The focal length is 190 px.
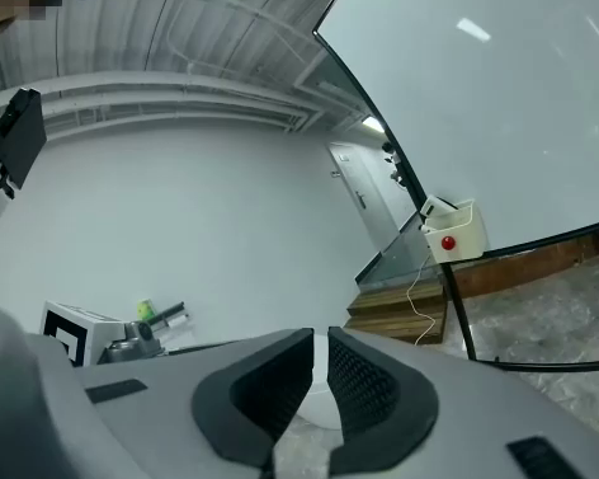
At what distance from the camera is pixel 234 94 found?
5.133ft

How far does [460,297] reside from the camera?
465 mm

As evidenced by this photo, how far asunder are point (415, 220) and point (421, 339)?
3.429m

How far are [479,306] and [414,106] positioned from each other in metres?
1.575

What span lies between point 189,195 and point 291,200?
1.008 m

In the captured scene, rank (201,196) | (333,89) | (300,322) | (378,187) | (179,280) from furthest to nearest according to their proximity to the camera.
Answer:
(378,187)
(333,89)
(300,322)
(201,196)
(179,280)

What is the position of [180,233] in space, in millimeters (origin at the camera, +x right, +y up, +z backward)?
(-834, 41, -1255)

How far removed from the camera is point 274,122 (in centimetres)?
212.4

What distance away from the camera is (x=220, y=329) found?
3.935 ft

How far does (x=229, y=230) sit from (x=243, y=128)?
1243 mm

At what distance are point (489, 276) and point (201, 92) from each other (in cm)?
288.9

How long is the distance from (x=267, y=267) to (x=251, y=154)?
118.6 centimetres

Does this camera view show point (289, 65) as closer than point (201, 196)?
No

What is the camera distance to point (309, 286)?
1786mm

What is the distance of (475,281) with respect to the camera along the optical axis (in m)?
1.178

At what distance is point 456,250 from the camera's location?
34.0 cm

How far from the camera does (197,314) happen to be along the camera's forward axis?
1.148 metres

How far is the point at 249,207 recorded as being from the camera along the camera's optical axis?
167.5 cm

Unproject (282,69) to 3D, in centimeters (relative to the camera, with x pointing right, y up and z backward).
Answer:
(-23.4, 187.2, -170.1)

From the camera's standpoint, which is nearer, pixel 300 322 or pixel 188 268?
pixel 188 268

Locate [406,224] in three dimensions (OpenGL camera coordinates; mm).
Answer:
(2435, 341, -3952)

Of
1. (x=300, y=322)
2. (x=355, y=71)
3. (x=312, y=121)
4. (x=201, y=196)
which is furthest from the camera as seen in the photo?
(x=312, y=121)

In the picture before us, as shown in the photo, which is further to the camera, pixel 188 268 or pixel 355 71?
pixel 188 268
